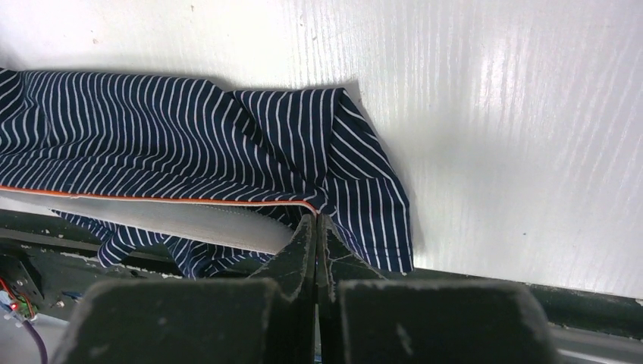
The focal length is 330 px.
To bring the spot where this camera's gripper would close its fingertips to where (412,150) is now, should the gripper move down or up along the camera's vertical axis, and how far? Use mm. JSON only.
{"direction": "up", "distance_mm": 34}

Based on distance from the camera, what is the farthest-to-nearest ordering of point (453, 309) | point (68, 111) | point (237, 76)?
point (68, 111) → point (237, 76) → point (453, 309)

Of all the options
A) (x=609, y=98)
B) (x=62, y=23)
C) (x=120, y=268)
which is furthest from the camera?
(x=120, y=268)

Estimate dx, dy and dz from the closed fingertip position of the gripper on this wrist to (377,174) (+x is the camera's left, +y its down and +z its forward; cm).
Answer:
(-3.3, -2.2, 3.1)

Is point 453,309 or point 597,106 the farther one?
point 597,106

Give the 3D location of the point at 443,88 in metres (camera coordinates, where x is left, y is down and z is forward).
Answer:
(-0.059, -0.046, 0.157)

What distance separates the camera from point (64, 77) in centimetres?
23.2

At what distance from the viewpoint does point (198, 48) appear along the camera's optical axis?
193 millimetres

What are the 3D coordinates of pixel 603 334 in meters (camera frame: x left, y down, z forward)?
(-0.168, 0.089, 0.193)

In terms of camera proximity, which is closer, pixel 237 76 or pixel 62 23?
pixel 237 76

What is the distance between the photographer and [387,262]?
0.629 ft

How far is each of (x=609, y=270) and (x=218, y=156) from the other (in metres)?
0.226

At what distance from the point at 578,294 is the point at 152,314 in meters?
0.234

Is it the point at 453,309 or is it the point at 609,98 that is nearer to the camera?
the point at 453,309

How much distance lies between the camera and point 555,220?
6.51 inches

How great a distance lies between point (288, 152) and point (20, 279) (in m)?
0.430

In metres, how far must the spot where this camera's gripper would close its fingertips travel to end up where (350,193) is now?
0.044

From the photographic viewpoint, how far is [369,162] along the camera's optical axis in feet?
0.586

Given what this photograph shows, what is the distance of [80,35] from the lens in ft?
0.719

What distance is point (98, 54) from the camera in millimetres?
220

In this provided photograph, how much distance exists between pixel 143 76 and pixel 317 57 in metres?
0.117

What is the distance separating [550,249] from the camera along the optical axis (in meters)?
0.172

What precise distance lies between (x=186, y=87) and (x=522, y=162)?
189 mm

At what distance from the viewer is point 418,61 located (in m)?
0.155

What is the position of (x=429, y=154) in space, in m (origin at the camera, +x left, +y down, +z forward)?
(-0.058, -0.015, 0.173)

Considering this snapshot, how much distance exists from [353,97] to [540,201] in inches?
4.26

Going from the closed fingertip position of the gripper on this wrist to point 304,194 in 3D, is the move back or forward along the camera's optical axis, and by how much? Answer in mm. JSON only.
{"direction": "forward", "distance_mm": 46}
